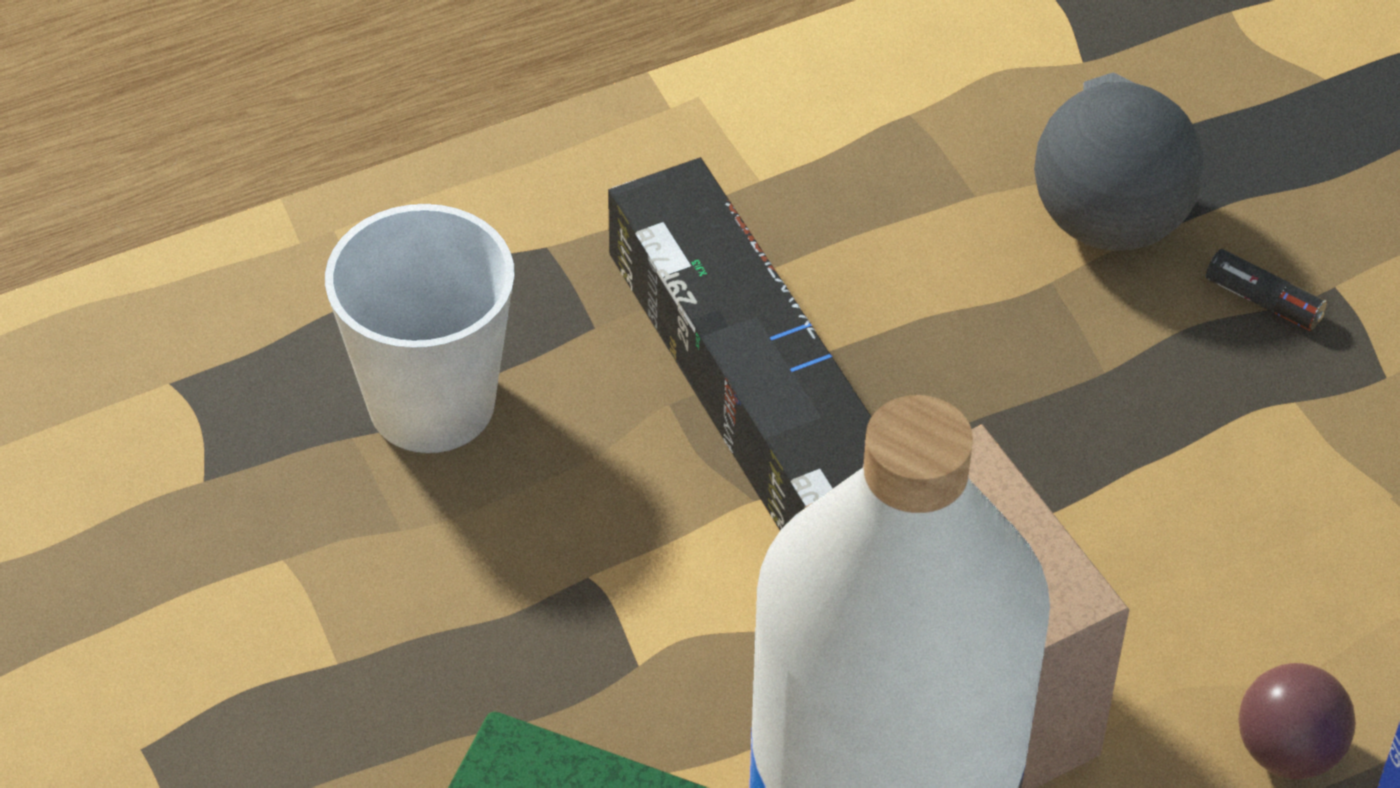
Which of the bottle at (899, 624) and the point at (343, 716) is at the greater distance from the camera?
The point at (343, 716) is farther.

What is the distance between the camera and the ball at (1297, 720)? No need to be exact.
Roughly 45 inches.

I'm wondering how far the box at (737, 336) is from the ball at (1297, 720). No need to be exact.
About 11 inches.

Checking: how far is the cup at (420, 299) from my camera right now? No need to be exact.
That's 50 inches.

